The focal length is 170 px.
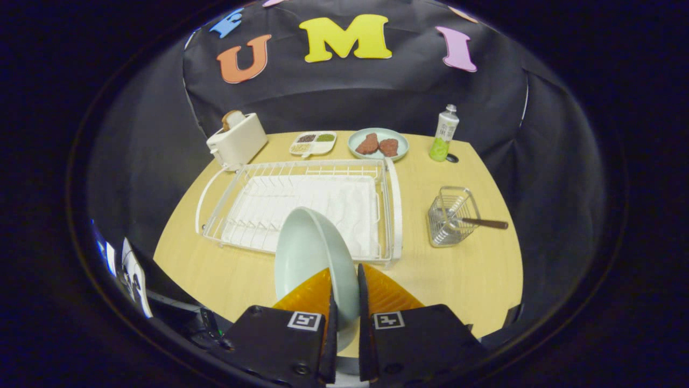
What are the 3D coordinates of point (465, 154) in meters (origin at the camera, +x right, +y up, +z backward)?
(0.432, 0.191, -0.521)

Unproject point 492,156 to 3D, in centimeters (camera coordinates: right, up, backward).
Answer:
(79.7, 27.1, -68.3)

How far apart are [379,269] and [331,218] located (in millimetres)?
153

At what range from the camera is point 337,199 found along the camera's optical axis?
1.284 ft

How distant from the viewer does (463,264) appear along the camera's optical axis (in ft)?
0.889

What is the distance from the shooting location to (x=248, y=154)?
1.673 ft

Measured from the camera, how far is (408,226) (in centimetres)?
34.5

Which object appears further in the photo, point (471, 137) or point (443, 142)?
point (471, 137)

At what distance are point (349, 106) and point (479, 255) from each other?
73.0 centimetres

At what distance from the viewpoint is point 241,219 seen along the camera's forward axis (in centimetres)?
36.2

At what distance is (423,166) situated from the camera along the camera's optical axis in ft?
1.566

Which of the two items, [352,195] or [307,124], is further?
[307,124]

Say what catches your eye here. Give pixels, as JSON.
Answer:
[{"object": "tilted pale green plate", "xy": [312, 253]}]

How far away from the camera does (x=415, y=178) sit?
445 mm

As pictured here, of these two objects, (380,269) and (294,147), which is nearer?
(380,269)

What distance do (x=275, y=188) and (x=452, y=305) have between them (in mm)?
508

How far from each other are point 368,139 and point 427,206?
339mm

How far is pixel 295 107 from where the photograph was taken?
2.062ft
